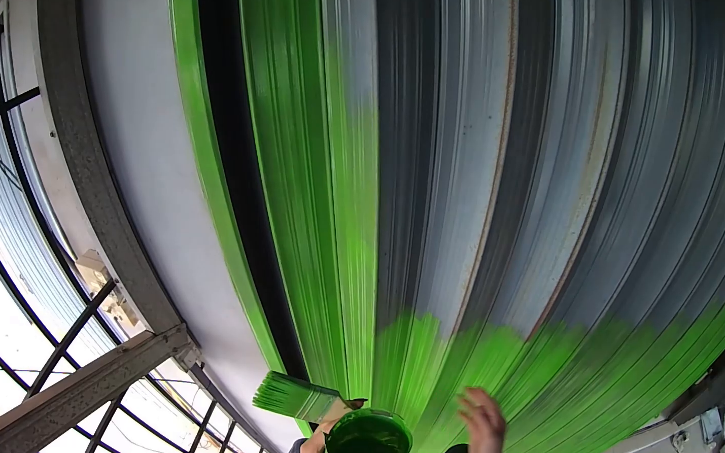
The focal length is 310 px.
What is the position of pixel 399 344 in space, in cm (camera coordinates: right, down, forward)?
(8.9, 27.6, 69.2)

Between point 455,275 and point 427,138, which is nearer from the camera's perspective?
point 427,138

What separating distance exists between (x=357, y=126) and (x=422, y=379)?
2.091 feet

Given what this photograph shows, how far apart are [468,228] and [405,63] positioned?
248 mm

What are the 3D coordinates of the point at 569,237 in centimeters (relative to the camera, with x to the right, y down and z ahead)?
(33.2, 1.9, 42.2)

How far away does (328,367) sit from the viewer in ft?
2.497

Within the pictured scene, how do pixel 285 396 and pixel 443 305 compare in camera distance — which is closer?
pixel 285 396

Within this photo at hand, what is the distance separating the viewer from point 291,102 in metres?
0.394

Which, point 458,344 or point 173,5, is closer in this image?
point 173,5

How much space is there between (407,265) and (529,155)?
274mm

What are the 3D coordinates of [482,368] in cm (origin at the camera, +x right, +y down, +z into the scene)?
(30.3, 35.6, 68.8)

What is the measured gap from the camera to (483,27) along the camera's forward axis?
29.5 cm

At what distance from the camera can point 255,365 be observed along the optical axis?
70.0cm

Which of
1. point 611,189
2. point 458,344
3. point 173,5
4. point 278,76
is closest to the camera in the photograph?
point 173,5

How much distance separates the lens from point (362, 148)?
15.72 inches

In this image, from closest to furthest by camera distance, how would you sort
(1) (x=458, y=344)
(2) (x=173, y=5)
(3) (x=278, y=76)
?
(2) (x=173, y=5) < (3) (x=278, y=76) < (1) (x=458, y=344)

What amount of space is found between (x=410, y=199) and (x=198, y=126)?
316 millimetres

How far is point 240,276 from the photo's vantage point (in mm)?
490

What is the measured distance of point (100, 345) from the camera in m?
1.157

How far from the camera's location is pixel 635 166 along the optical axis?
1.183 ft

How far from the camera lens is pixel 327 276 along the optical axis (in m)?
0.600

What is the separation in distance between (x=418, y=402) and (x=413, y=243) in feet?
1.809

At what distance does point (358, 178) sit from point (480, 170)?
16.7cm
